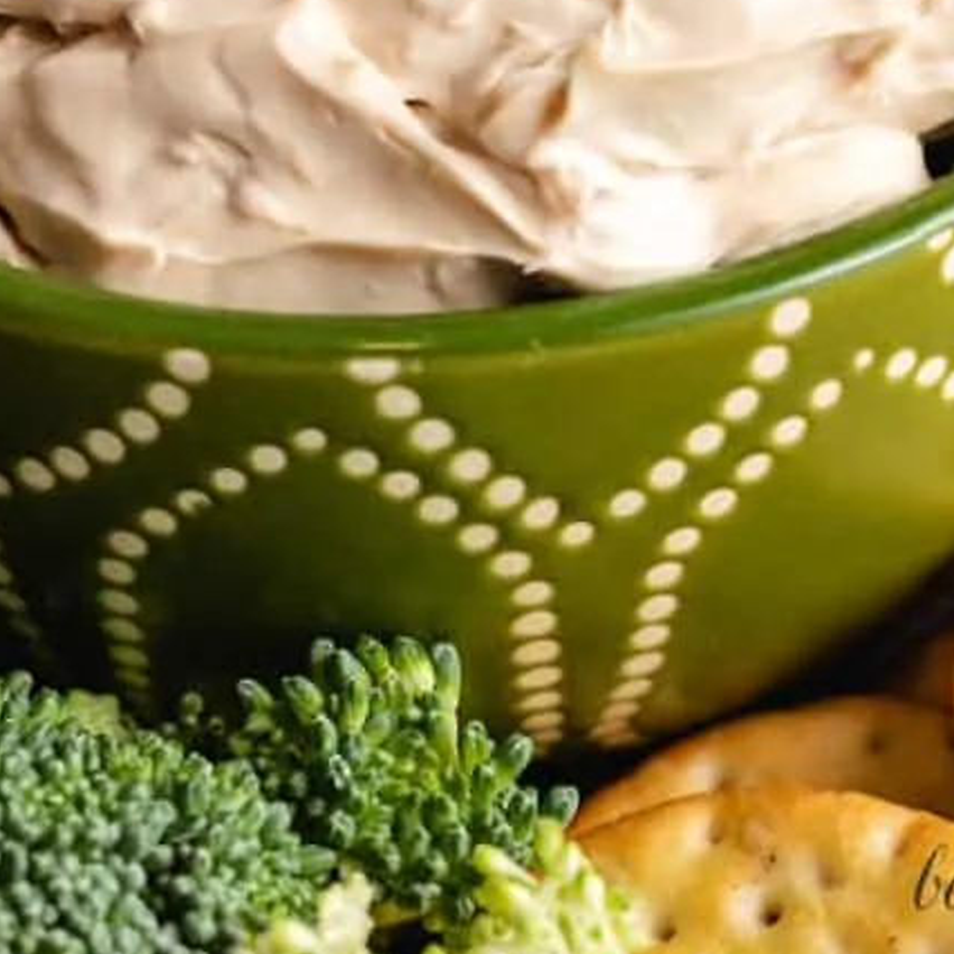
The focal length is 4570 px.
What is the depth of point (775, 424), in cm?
37.7
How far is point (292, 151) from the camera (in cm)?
37.0
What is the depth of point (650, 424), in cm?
37.2
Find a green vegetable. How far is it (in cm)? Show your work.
Pixel: (390, 773)
Opposite edges: (245, 681), (529, 858)
Span in pixels = √((529 − 245)² + (858 − 681)²) = 335 px
Real span ≈ 2.8 cm
Distance from the camera = focal length × real span ÷ span in pixels = 4570 × 2.8 ÷ 335 = 38.2 cm
